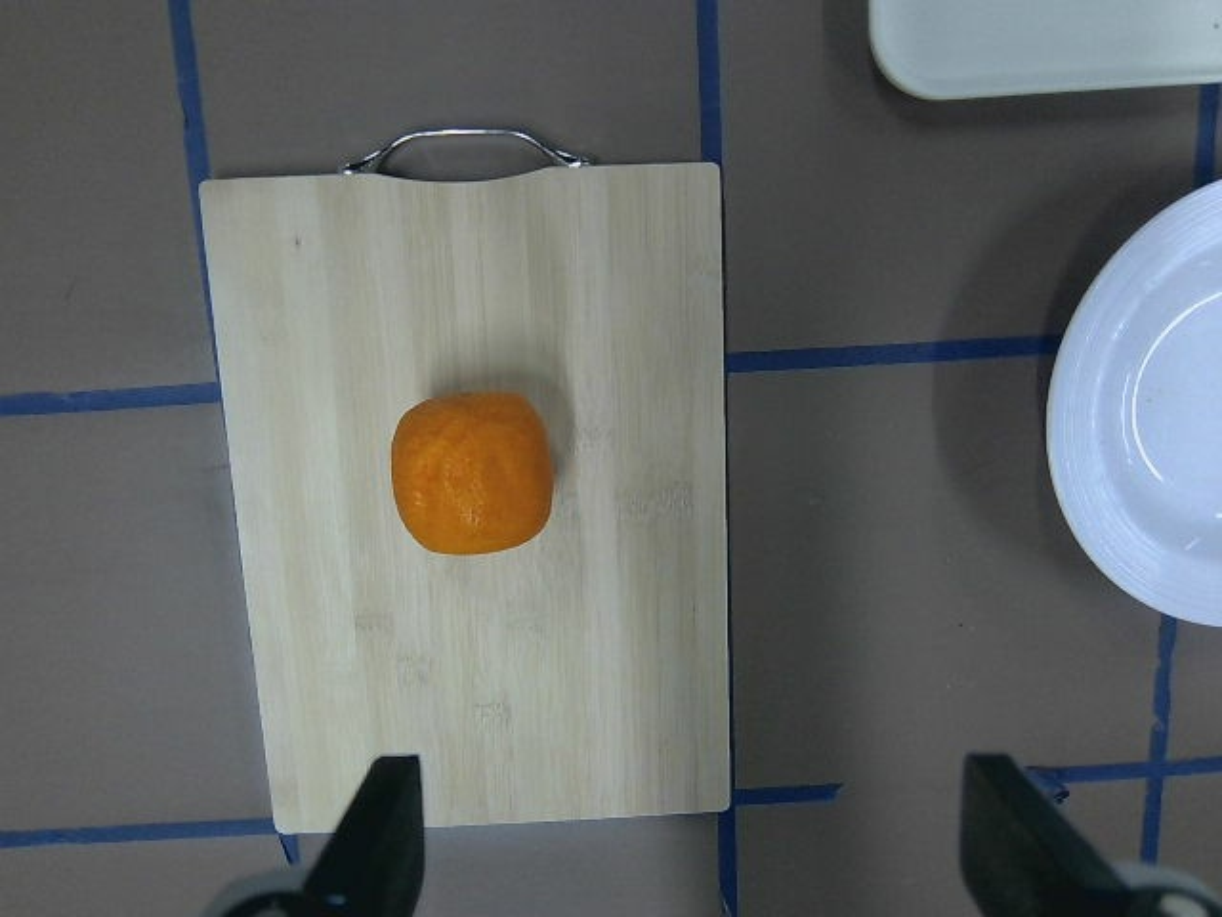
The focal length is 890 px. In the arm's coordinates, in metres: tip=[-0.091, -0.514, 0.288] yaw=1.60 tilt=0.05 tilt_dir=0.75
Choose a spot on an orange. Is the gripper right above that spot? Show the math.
Orange: pixel (472, 472)
Spot straight below the gripper: (626, 492)
Error right in the picture ≈ -0.065 m
Error up in the picture ≈ 0.023 m
Picture right, in the arm's axes = (cos(yaw), sin(yaw)) = (cos(1.60), sin(1.60)) = (-0.029, 1.000)
Picture up, in the arm's axes = (-sin(yaw), cos(yaw)) = (-1.000, -0.029)
Move = error right · picture right + error up · picture up = -0.065 · (-0.029, 1.000) + 0.023 · (-1.000, -0.029) = (-0.021, -0.066) m
New position = tip + move = (-0.091, -0.514) + (-0.021, -0.066) = (-0.112, -0.580) m
Distance to move = √((-0.021)² + (-0.066)²) = 0.069 m
Lined up (within 0.02 m)? 0.069 ≥ 0.02, so no
